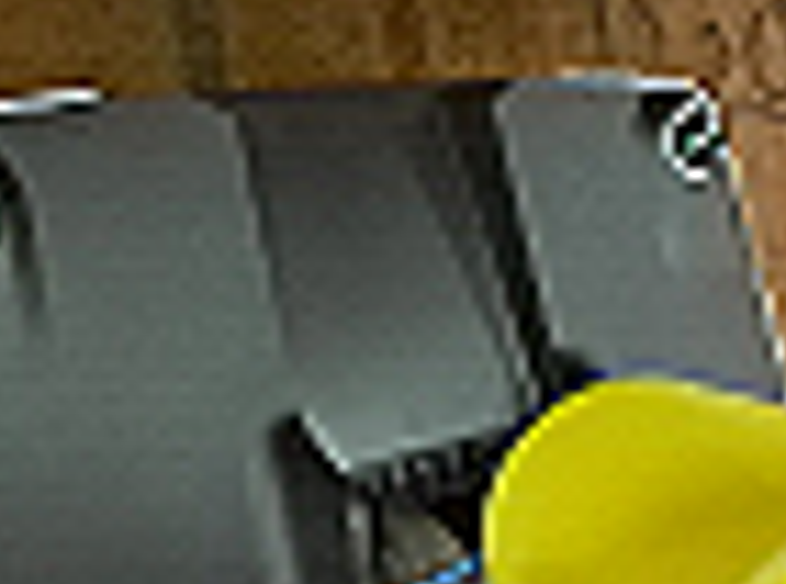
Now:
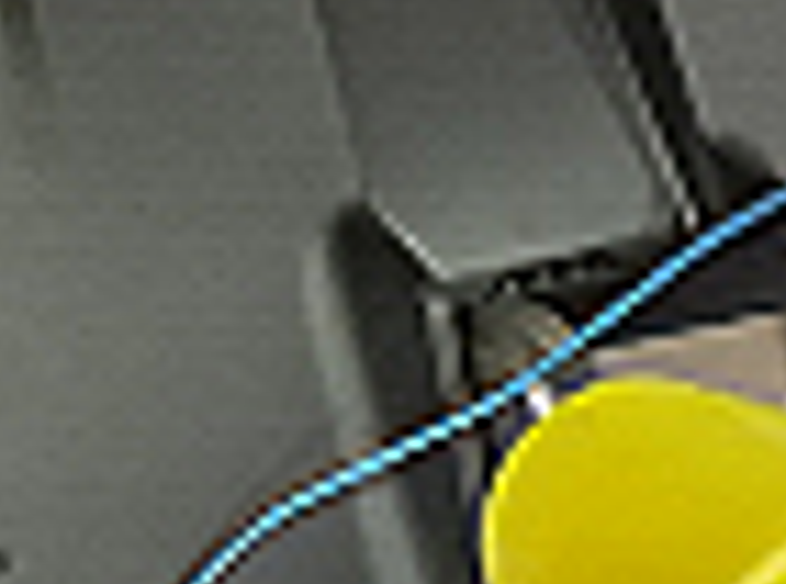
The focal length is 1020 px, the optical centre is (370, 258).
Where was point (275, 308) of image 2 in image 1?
[225, 508]
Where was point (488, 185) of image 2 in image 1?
[387, 387]
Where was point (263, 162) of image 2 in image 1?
[220, 384]
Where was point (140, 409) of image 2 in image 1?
out of view
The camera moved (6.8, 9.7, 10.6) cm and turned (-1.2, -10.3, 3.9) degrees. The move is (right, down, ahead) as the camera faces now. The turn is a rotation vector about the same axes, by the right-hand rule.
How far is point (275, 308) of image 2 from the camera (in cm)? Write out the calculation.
Match in image 1: (225, 508)
Lens distortion: small
With the camera's turn undone = (225, 508) rotated by (1.2, 10.3, -3.9) degrees = (426, 487)
Parallax in y = 487 - 308 = 179 px
Pixels from centre = 487 - 258 = 229 px
Depth = (focal length · move down - pixels from centre · move ahead) / parallax = (1020 · 9.7 - 229 · 10.6) / 179 = (9894 - 2427.4) / 179 = 7466.6 / 179 = 41.7 cm
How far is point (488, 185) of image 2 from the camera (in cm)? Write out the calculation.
Match in image 1: (387, 387)
Lens distortion: small
With the camera's turn undone = (387, 387) rotated by (1.2, 10.3, -3.9) degrees = (581, 360)
Parallax in y = 360 - 185 = 175 px
Pixels from centre = 360 - 258 = 102 px
Depth = (focal length · move down - pixels from centre · move ahead) / parallax = (1020 · 9.7 - 102 · 10.6) / 175 = (9894 - 1081.2) / 175 = 8812.8 / 175 = 50.4 cm
